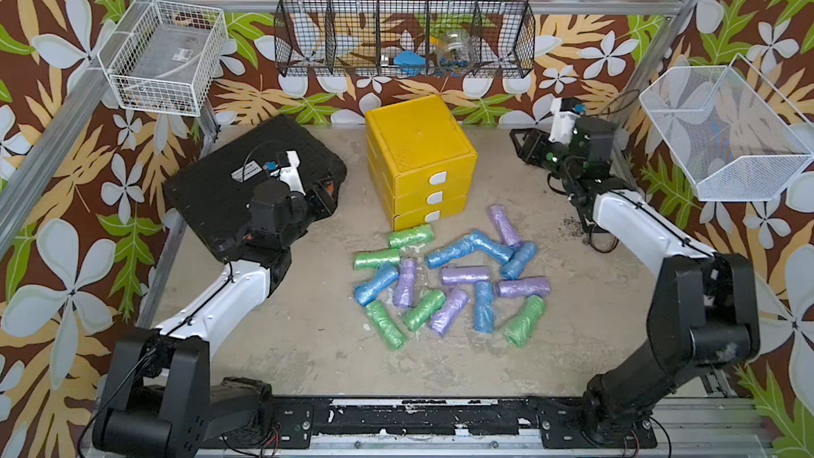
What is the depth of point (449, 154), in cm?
87.9
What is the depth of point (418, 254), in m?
0.975
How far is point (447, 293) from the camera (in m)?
0.884
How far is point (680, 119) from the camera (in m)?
0.994
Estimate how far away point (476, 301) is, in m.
0.894
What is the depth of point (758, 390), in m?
0.774
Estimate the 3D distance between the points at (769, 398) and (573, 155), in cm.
56.0
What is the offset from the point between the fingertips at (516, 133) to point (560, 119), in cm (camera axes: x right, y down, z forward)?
5.8, -1.9, -9.1
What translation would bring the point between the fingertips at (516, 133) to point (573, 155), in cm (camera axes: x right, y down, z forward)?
4.7, 5.3, -17.4
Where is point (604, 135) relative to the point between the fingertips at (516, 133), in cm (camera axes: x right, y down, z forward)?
7.6, 2.2, -22.3
